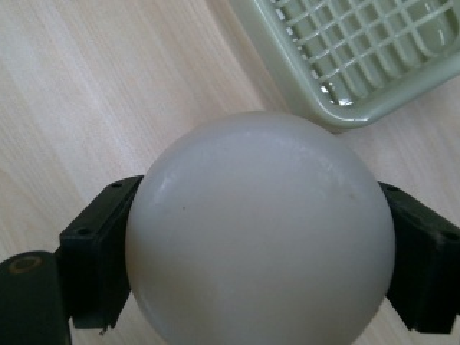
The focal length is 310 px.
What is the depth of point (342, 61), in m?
0.14
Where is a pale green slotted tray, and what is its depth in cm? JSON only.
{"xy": [357, 53], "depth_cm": 14.3}
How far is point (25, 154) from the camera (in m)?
0.17
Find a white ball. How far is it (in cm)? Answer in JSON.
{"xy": [259, 242], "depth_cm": 7.0}
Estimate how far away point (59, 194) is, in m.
0.17
